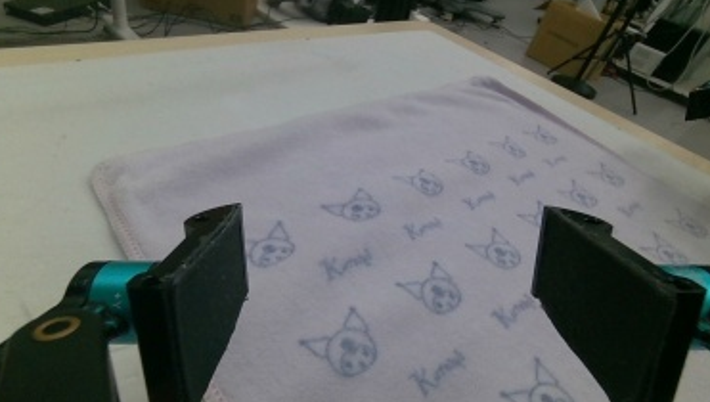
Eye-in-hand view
Pixel <697, 29> from the towel at <404, 201>, distance in cm? No need to be exact.
336 cm

Is the towel at <404, 201> less than 58 cm away from where the picture was taken? (Y/N)
Y

Quick one: depth of pixel <395, 115> in cm? No need to be exact.
33 cm

Estimate the distance from the camera to pixel <431, 138>. (Unit: cm) No need to be exact.
31 cm

What's the range from the camera to pixel <697, 29> in cm? No need to be exact.
262 cm

Pixel <557, 161> and pixel <609, 87>: which of them is farther from the lens?
pixel <609, 87>

